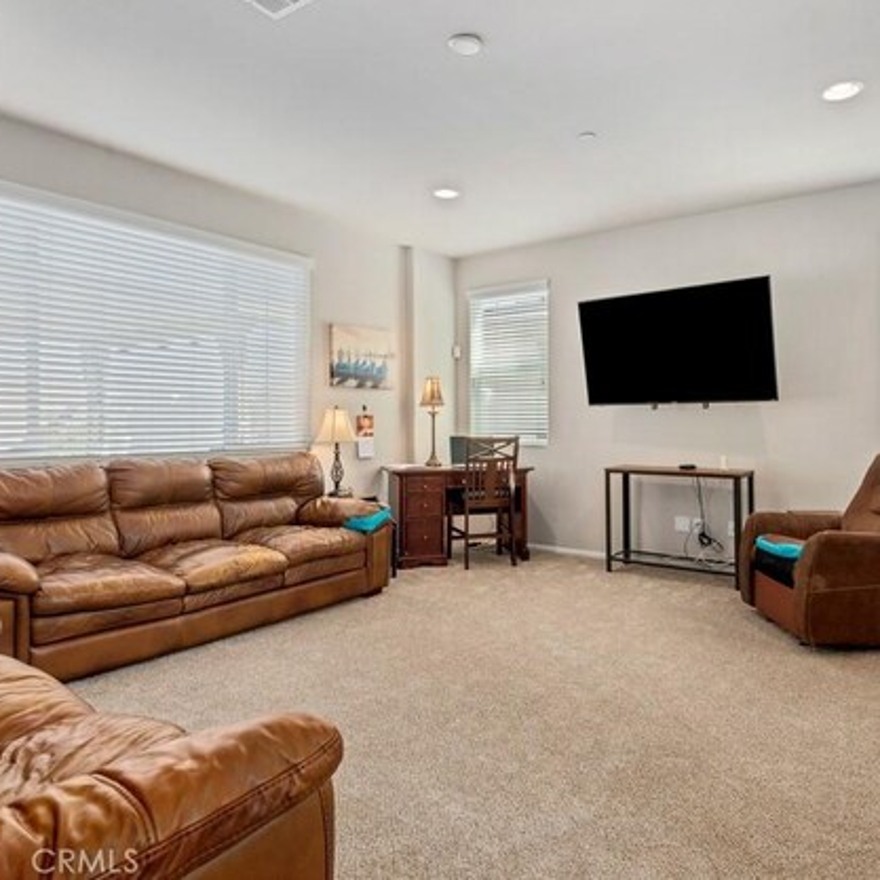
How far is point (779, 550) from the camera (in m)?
3.682
